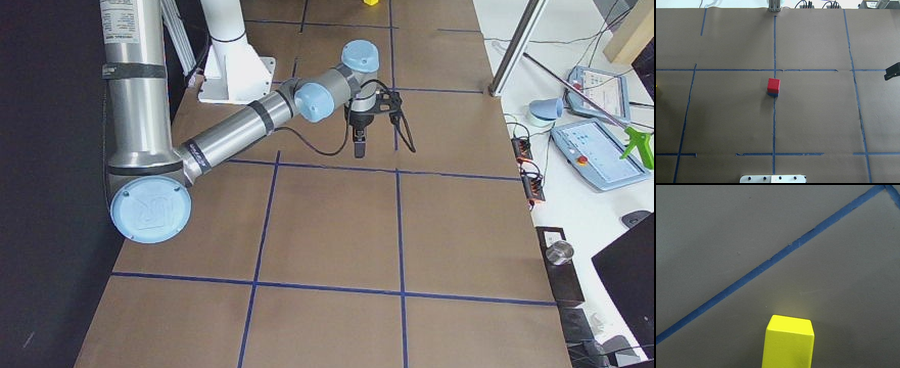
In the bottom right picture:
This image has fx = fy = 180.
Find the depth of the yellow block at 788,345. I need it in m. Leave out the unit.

0.178

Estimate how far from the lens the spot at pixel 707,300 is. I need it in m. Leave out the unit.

0.234

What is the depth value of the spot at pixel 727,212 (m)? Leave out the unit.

0.225

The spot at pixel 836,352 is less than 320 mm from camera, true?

yes

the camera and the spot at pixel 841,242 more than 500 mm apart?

no

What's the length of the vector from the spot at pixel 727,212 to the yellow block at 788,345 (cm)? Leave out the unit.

17.5

